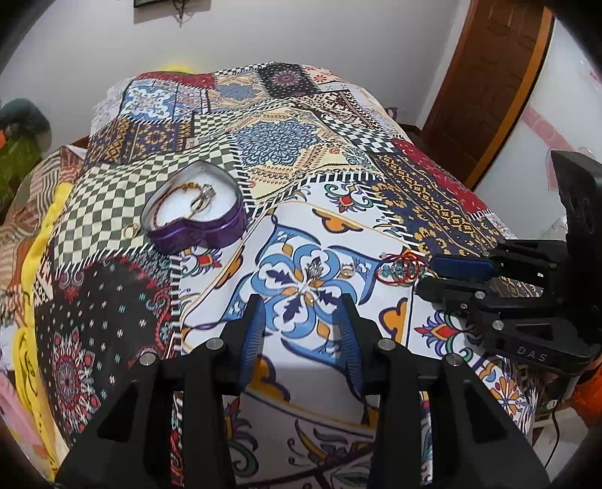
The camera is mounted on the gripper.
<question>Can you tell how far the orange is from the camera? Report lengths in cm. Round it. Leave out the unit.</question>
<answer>orange not visible</answer>
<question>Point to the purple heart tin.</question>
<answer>x=195, y=222</answer>
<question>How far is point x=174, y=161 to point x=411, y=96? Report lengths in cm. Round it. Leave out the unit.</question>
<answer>208</answer>
